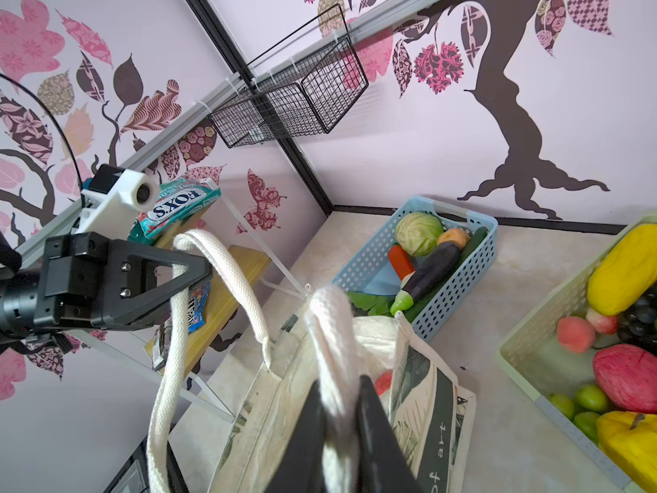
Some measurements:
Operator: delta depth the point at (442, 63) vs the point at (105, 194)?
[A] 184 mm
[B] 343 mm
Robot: [A]
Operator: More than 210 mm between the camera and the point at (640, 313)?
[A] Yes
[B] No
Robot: [A]
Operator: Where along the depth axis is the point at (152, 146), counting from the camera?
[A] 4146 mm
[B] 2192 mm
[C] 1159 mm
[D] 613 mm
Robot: [D]
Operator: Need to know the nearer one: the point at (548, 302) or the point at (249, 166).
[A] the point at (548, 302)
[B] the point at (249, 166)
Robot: [A]
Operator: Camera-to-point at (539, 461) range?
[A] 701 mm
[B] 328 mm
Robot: [B]
